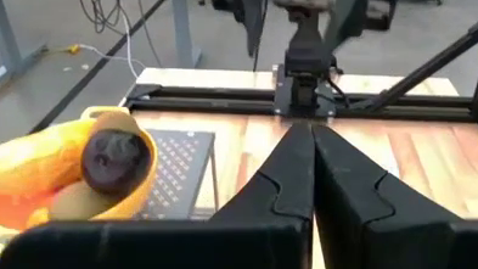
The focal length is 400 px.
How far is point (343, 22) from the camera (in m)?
0.346
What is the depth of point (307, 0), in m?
0.383
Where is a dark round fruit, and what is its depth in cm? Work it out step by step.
Position in the image: (117, 153)
Endpoints: (83, 154), (148, 171)
Size in the image = sqrt((148 - 83)^2 + (171 - 154)^2) = 67 px
Real size: about 5.5 cm
Distance from the camera = focal length * real size / size in the image = 400 * 5.5 / 67 = 32.8 cm
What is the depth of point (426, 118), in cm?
81.4
